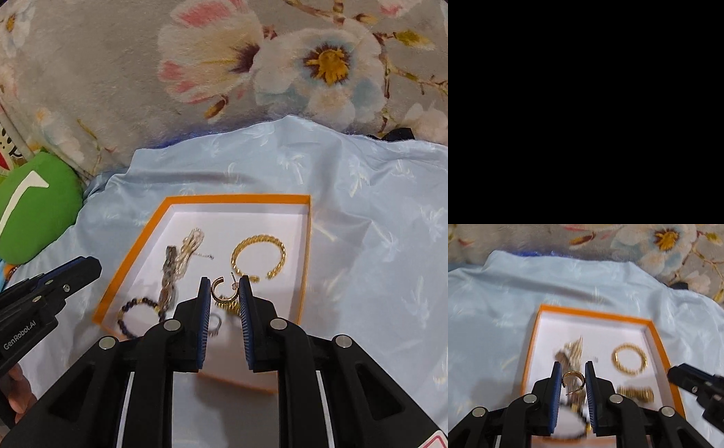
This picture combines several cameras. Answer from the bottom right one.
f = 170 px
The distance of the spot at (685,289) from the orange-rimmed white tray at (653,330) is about 0.285 m.
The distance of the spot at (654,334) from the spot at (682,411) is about 0.146 m.
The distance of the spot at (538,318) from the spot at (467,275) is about 0.193 m.
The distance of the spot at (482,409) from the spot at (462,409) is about 0.136 m.
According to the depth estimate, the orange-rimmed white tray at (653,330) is 0.294 m from the camera.
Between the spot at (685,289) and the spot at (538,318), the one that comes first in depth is the spot at (538,318).
